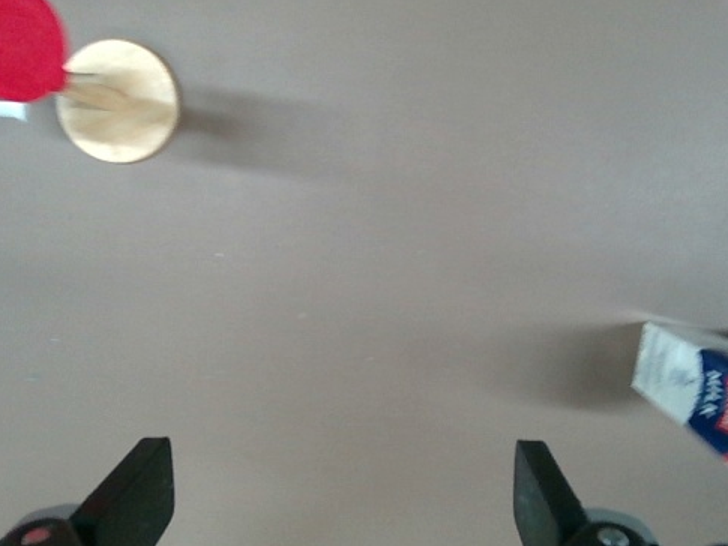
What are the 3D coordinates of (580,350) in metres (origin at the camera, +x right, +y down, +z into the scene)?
(0.231, 0.083, 0.617)

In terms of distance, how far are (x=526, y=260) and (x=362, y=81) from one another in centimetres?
25.1

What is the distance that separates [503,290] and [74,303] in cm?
46.5

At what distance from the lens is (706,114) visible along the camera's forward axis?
57.6 cm

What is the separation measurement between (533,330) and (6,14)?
1.715 feet

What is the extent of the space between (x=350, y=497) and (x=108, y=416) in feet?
0.933

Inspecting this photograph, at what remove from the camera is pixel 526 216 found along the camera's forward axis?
600 millimetres

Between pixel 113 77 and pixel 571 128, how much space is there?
0.472 m

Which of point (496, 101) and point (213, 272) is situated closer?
point (496, 101)

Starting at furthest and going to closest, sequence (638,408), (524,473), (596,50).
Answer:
(638,408), (596,50), (524,473)

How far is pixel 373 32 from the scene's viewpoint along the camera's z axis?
0.583 m

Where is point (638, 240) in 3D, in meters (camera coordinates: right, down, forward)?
(0.287, -0.034, 0.597)

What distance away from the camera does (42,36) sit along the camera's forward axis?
33.9 cm

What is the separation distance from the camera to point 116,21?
0.596 m

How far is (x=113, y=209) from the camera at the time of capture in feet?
2.049

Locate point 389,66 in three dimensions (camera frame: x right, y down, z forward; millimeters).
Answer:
(26, -211, 587)

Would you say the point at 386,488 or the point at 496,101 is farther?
the point at 386,488

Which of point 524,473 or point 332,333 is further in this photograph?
point 332,333

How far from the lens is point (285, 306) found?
62.9 centimetres

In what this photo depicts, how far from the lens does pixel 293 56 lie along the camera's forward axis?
1.939 feet

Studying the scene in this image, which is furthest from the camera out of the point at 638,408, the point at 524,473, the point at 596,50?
the point at 638,408

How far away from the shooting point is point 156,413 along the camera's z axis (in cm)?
65.4

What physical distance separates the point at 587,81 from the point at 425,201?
20.5 cm
